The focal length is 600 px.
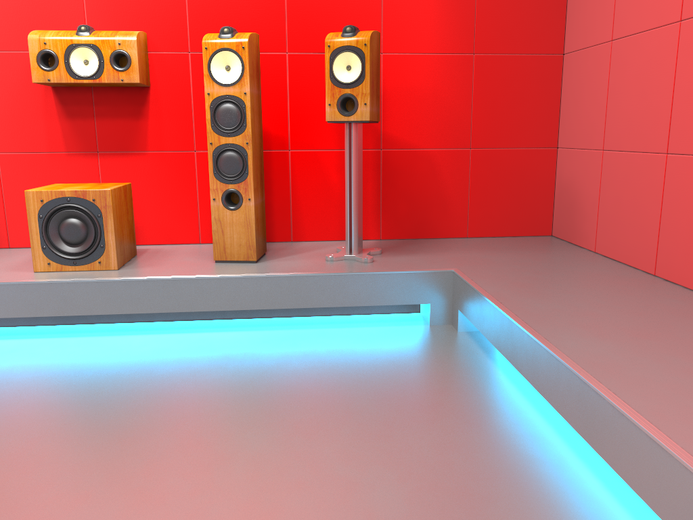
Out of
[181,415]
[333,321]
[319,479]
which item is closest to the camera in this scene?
[319,479]

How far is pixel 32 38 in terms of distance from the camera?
2.79 m

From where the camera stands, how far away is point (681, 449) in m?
1.13

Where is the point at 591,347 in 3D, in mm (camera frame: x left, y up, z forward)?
(-685, -245, 1676)

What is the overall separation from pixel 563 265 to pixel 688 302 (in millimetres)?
654

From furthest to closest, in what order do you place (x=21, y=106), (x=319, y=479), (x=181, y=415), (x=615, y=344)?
(x=21, y=106), (x=181, y=415), (x=615, y=344), (x=319, y=479)

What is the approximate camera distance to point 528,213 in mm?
3430

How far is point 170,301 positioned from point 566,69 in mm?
2379

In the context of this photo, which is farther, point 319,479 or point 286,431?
point 286,431

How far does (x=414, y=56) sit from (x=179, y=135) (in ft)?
4.30

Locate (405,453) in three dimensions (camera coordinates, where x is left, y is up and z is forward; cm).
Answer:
(-16, -52, 161)

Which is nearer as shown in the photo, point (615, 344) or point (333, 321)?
point (615, 344)

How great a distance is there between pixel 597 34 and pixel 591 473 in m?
2.23

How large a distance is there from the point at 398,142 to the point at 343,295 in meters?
1.08

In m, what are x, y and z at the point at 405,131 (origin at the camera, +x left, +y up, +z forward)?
(-0.32, 0.70, 3.27)

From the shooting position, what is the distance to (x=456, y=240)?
11.0 feet

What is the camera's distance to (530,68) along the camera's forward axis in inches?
128

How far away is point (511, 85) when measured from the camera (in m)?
3.27

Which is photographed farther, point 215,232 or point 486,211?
point 486,211

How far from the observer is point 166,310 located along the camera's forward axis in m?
2.55

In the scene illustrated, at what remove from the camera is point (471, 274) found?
2.55 meters

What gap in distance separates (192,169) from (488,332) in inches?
72.5

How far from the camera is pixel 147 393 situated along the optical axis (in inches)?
78.3
